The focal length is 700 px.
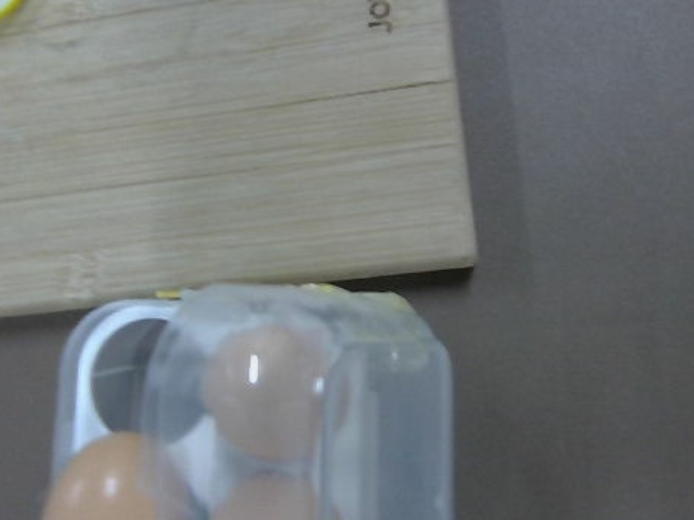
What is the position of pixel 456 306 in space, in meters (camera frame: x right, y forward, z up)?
(0.039, 0.247, -0.017)

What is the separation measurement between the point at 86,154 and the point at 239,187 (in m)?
0.06

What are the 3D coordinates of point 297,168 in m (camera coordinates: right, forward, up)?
(-0.018, 0.251, 0.033)

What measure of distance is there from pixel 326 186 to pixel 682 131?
0.13 meters

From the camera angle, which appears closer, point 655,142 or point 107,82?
point 655,142

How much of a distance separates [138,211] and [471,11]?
0.477 feet

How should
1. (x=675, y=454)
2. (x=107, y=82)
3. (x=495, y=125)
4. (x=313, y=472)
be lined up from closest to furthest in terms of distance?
(x=313, y=472), (x=675, y=454), (x=495, y=125), (x=107, y=82)

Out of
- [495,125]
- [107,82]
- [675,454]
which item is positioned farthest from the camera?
[107,82]

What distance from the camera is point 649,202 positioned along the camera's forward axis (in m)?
0.24

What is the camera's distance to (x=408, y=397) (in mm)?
198

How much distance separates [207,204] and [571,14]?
0.15 m

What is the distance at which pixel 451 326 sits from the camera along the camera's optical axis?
24.7 cm

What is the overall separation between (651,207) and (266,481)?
0.16 m

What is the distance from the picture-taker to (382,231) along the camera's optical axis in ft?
0.79

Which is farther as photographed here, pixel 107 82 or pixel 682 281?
pixel 107 82

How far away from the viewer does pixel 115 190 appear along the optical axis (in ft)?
0.88

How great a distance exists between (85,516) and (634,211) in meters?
0.20

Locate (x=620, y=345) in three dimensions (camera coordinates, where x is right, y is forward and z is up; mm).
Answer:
(93, 235, -29)

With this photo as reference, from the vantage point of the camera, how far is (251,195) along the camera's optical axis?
0.834 ft

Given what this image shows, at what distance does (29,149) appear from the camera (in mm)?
277

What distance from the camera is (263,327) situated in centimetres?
18.0

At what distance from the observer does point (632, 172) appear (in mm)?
238
